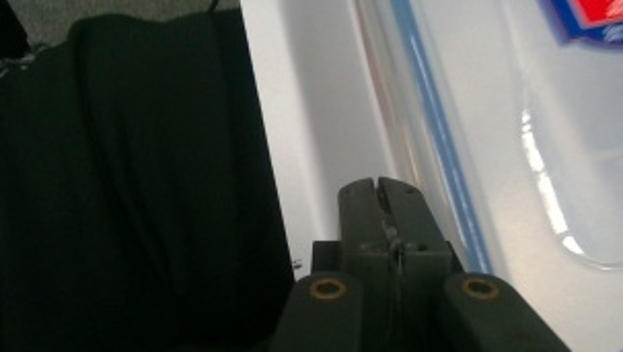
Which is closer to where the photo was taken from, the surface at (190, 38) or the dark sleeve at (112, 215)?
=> The dark sleeve at (112, 215)
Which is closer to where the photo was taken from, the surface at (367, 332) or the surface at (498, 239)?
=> The surface at (367, 332)
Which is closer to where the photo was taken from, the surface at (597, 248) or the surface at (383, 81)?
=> The surface at (597, 248)
